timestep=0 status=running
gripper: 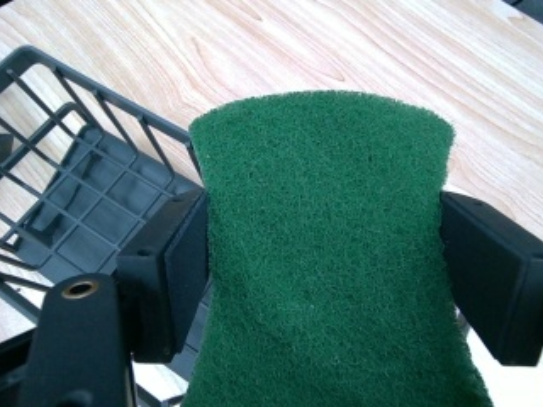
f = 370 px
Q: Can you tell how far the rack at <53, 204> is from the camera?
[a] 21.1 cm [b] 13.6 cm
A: a
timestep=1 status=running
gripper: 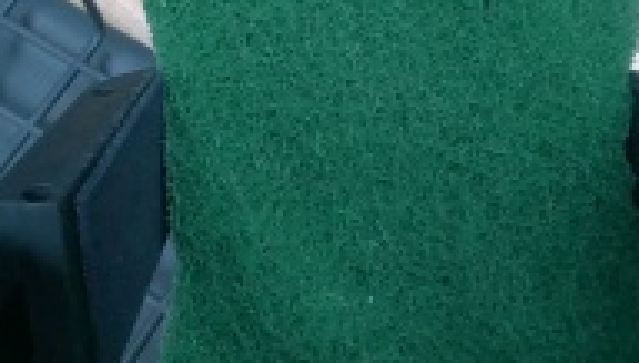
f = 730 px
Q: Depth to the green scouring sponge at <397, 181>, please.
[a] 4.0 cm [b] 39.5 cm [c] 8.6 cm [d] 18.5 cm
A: c
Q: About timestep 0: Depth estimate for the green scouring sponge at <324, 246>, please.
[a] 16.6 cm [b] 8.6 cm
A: b
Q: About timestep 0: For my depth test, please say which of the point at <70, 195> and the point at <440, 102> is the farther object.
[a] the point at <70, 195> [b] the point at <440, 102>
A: b
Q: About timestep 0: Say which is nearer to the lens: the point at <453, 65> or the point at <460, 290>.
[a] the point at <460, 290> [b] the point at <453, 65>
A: a
